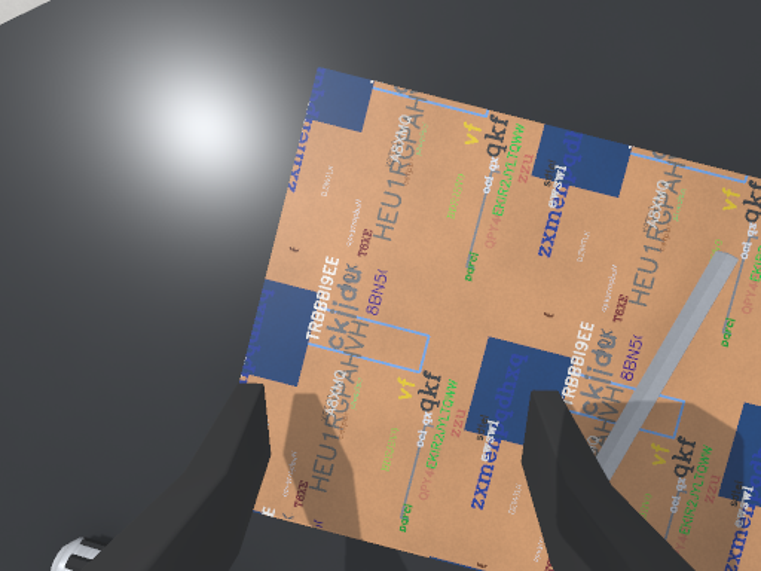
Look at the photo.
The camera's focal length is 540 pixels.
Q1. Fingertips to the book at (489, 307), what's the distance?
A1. 43mm.

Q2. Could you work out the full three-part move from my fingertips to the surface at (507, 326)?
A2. Right by 31mm, up by 12mm and forward by 28mm.

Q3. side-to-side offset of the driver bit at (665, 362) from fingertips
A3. Right by 72mm.

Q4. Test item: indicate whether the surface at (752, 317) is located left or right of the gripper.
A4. Right.

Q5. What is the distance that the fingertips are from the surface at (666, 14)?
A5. 151mm.

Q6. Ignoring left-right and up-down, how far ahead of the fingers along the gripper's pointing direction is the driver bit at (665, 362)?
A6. 21mm.

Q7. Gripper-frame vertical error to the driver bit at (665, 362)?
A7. Up by 7mm.

